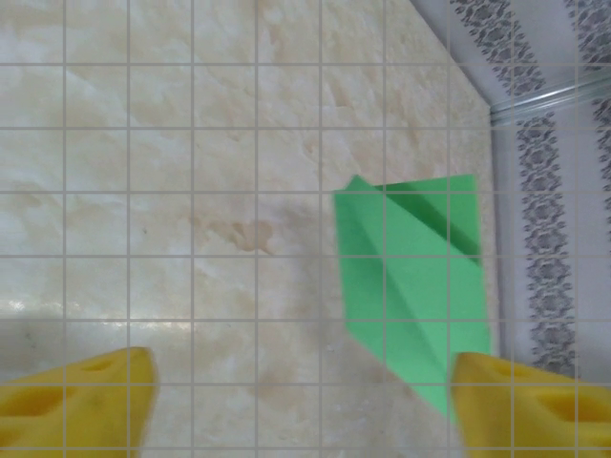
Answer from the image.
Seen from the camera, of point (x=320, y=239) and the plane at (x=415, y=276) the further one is point (x=320, y=239).
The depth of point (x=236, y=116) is 29.4 cm.
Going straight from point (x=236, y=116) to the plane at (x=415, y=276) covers 18.0 cm.
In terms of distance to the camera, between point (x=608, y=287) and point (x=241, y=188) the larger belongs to point (x=608, y=287).
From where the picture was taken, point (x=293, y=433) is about 30.0 cm away.
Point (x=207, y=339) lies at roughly 25.4 cm from the camera.
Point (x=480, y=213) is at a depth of 69.1 cm.
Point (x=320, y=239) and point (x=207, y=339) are 14.2 cm apart.
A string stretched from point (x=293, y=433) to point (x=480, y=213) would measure 55.5 cm.
